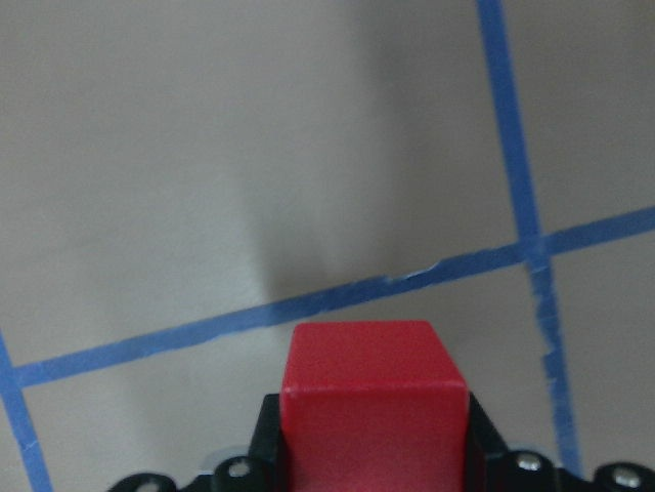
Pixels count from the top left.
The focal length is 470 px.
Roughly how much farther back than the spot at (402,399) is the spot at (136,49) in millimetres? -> by 87 millimetres
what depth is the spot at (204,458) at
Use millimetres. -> Its depth is about 233 millimetres.
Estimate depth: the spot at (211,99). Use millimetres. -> The depth is 214 millimetres.
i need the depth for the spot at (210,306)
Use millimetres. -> 224 millimetres from the camera.
